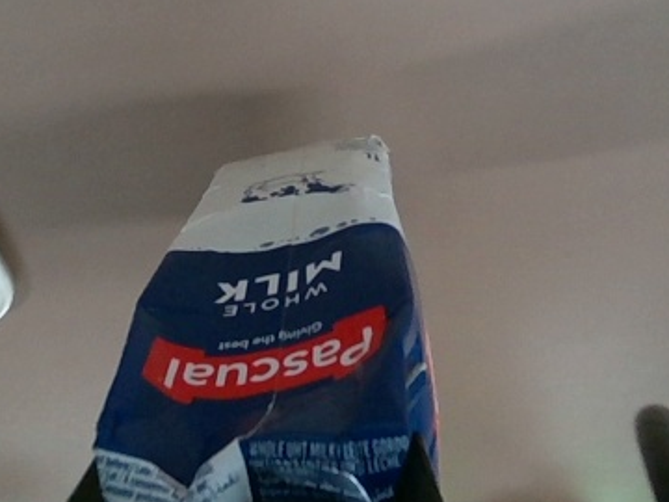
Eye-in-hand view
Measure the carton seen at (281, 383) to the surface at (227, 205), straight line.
9.5 cm
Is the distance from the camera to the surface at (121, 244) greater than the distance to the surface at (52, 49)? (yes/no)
yes
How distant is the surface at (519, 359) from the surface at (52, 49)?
38.8 cm
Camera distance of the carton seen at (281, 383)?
14.2 cm
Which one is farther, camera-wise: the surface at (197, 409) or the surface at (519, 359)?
the surface at (519, 359)
